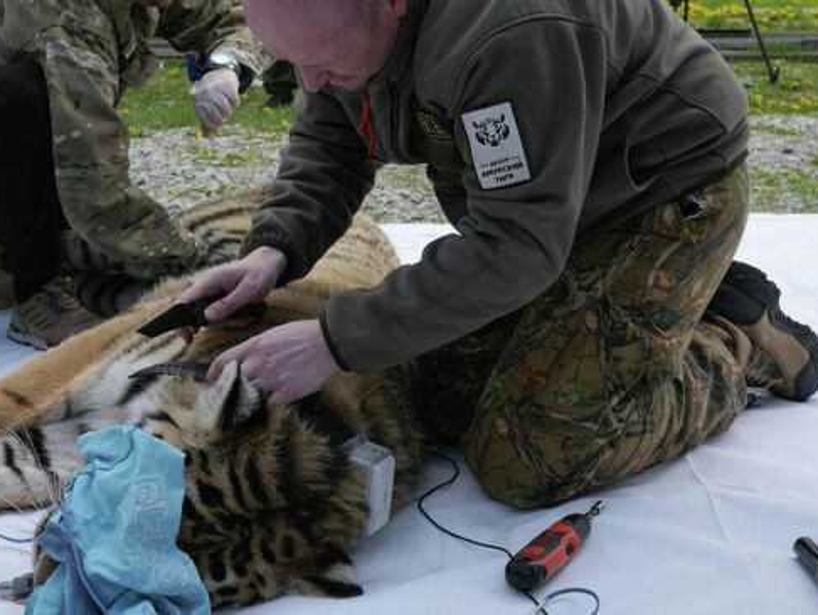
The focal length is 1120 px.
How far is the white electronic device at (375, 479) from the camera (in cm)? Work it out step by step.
Edge pixels: (359, 434), (380, 530)
Actual size ≈ 22.8 cm
Size in the image = √((380 - 359)² + (530 - 434)²) = 98 px
Depth = focal length × actual size / size in the image = 1120 × 22.8 / 98 = 260.6 cm
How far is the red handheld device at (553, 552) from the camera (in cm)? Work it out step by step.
Edge pixels: (508, 584), (602, 505)
Actual size ≈ 27.2 cm
Size in the image = √((602 - 508)² + (584 - 505)²) = 123 px
Depth = focal length × actual size / size in the image = 1120 × 27.2 / 123 = 247.7 cm
